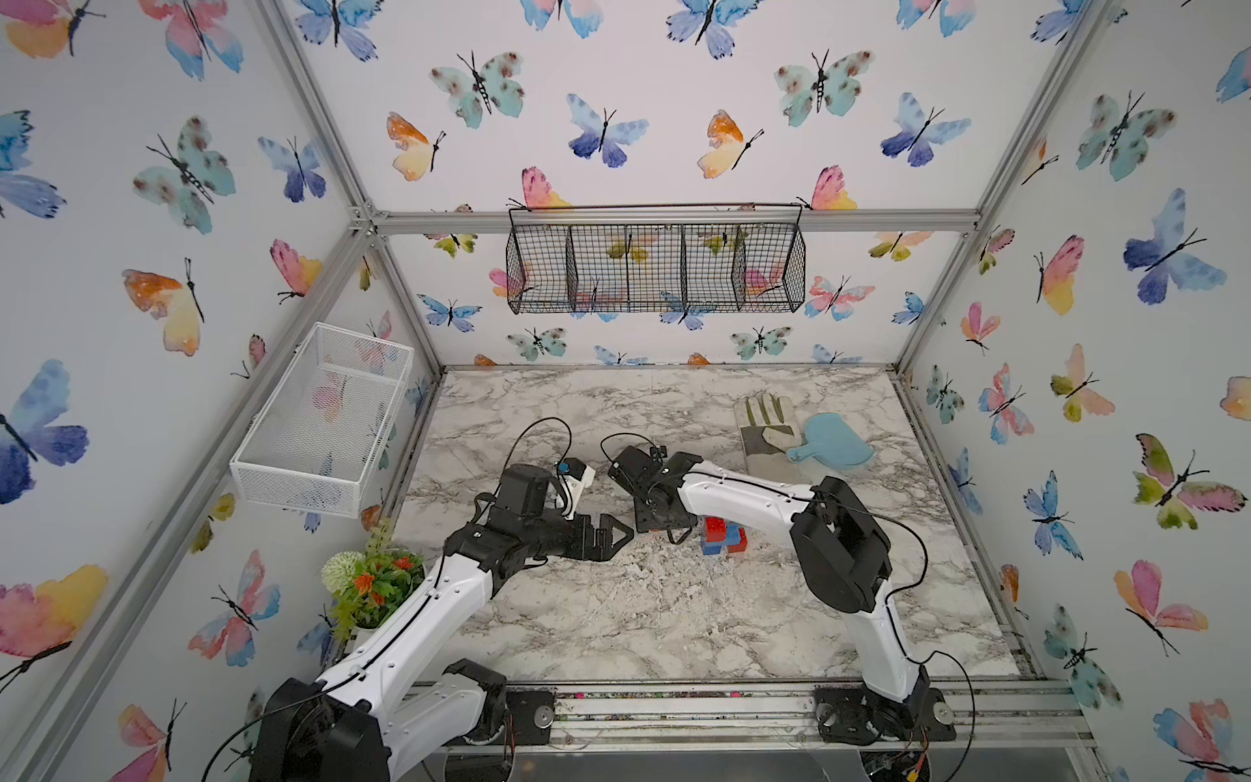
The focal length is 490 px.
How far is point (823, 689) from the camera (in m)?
0.774
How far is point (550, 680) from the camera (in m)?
0.795
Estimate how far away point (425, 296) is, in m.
1.111
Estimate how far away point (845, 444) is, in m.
1.089
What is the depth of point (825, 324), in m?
1.170
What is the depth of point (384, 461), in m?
1.063
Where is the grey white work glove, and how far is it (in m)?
(776, 416), 1.123 m
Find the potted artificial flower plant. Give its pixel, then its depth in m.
(367, 586), 0.691 m
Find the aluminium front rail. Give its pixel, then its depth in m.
(717, 714), 0.764 m
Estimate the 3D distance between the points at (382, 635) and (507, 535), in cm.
19.0
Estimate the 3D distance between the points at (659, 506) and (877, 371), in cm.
81.1
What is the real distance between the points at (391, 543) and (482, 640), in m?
0.277
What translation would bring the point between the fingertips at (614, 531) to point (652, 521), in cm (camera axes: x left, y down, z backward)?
-6.3, -0.8, -4.2
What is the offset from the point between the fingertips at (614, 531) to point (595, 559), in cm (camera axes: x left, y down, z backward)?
2.1, 1.7, 9.6
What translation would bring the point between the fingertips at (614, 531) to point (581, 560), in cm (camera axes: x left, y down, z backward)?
4.0, 1.6, 10.4
